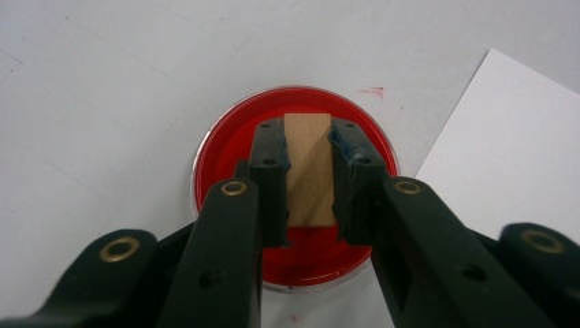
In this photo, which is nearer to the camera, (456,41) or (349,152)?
(349,152)

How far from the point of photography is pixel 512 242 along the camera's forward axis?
0.205 feet

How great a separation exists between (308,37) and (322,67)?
0.058ft

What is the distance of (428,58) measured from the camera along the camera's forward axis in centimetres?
14.2

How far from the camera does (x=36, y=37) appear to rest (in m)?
0.14

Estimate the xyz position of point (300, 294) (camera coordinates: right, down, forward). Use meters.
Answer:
(0.004, 0.050, 0.113)

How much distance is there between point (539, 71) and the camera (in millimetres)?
141

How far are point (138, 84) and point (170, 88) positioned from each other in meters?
0.01

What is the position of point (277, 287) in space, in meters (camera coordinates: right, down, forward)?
(-0.005, 0.043, 0.104)

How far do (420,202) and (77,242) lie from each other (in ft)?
0.41

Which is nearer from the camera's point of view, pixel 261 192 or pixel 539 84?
pixel 261 192

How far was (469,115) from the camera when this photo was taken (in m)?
0.13

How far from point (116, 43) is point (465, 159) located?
0.17 m

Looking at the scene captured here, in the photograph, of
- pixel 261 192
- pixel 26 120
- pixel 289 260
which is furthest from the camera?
pixel 26 120

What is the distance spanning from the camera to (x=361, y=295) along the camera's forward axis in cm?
11.3

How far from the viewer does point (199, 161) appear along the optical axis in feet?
0.36

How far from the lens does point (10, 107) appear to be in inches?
5.16

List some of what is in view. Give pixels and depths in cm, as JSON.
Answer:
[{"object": "small wooden block", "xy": [309, 167], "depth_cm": 9.8}, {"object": "white counter", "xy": [103, 88], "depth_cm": 13.4}]
